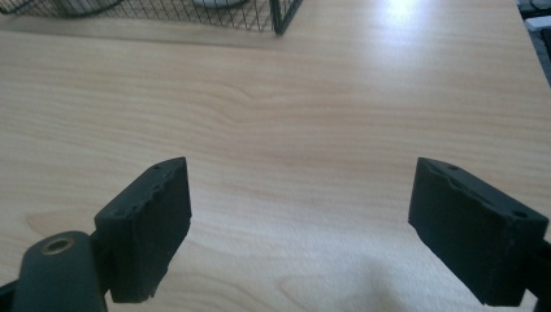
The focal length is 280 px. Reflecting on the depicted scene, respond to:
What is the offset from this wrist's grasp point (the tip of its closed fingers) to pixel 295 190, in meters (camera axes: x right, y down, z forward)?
(0.003, 0.013, 0.044)

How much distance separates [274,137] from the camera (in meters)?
0.18

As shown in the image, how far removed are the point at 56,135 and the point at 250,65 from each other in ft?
0.51

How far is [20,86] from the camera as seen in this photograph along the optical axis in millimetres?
257

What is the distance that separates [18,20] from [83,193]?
33.0 cm

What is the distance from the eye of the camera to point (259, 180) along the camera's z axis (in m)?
0.16

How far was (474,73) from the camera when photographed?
19.5cm

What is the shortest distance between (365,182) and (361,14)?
18.2cm

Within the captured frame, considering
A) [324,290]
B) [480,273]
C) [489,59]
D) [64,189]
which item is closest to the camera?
[480,273]

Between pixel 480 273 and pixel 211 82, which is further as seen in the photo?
pixel 211 82

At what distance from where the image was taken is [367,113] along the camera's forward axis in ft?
0.61

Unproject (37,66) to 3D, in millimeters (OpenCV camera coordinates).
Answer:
(-234, -87, 275)

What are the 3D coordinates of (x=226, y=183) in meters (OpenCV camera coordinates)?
(-0.028, 0.017, 0.165)

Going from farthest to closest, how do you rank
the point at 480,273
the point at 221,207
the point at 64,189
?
the point at 64,189 → the point at 221,207 → the point at 480,273

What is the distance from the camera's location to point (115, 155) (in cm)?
19.0

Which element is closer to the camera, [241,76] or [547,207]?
[547,207]

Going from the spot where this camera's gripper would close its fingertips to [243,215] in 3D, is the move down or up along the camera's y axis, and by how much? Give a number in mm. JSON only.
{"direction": "down", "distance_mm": 25}

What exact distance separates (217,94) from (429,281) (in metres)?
0.18

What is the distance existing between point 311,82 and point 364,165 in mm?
81

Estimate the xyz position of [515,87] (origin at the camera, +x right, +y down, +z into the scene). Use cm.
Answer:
(15.7, -4.4, 18.3)

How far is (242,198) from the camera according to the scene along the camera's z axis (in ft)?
0.52

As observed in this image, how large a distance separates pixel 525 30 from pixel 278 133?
0.689 ft

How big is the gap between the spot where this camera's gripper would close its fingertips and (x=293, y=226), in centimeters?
4.4

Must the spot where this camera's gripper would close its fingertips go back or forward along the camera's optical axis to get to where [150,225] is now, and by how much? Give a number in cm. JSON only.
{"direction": "back", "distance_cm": 4.3}

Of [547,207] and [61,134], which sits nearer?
[547,207]

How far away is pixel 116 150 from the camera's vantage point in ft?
0.63

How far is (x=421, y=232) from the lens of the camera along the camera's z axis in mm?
91
